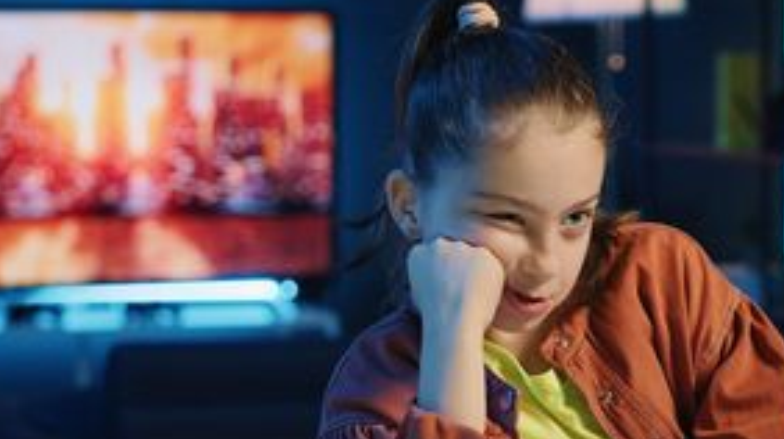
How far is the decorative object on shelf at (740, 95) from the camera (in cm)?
560.2
